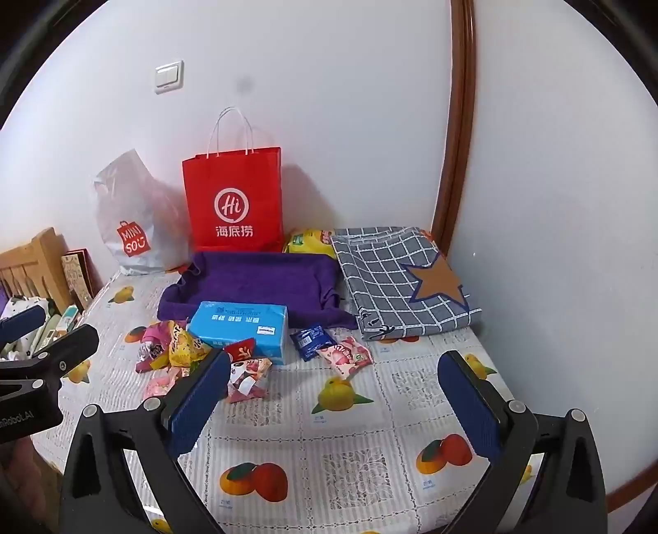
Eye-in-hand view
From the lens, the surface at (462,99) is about 20 inches away.
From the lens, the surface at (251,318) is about 15 inches away.
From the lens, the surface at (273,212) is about 21 inches away.
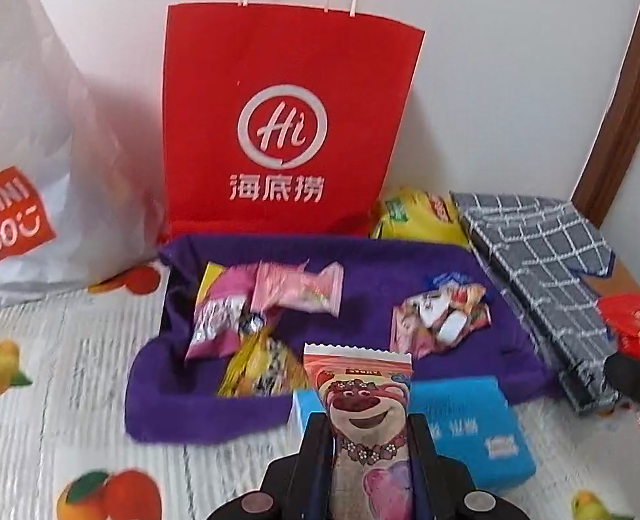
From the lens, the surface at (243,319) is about 12 inches away.
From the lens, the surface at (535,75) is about 20 inches away.
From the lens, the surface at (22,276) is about 13 inches away.
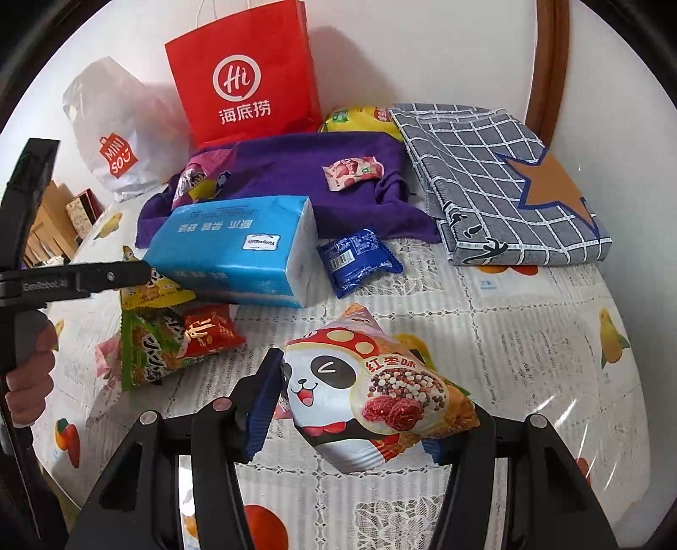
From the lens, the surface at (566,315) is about 7 inches away.
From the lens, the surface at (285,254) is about 7 inches away.
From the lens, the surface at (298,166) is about 14 inches away.
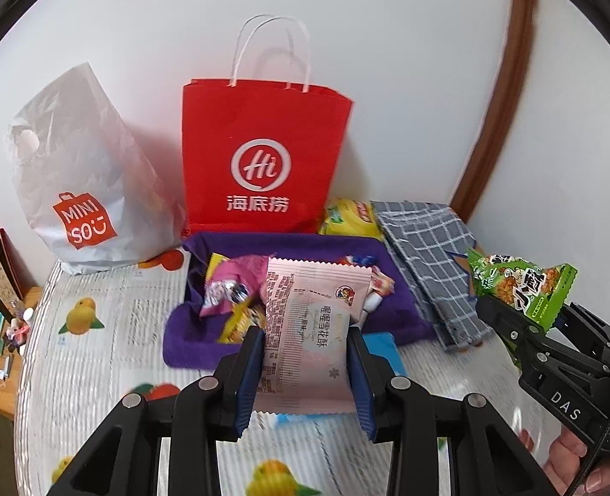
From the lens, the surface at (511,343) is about 5 inches away.
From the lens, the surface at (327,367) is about 4 inches away.
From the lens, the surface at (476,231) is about 25 inches away.
